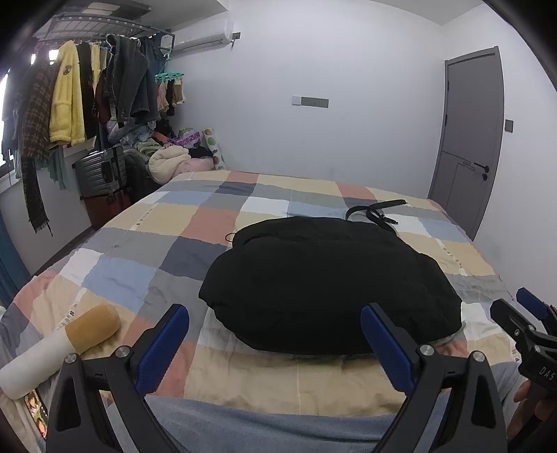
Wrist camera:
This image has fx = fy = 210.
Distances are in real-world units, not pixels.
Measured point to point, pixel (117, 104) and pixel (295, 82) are 1.6 meters apart.
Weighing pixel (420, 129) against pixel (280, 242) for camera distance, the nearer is pixel (280, 242).
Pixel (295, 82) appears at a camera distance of 1.6 meters.
